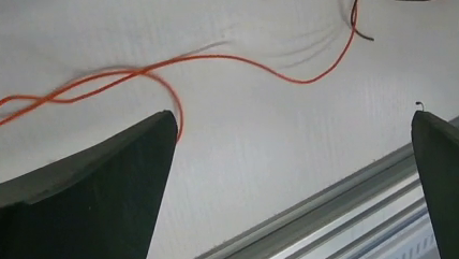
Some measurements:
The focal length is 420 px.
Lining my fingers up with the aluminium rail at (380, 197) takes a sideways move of 3.9 in to the right.
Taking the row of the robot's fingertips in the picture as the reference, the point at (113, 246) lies below it.
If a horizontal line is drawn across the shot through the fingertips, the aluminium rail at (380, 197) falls below it.
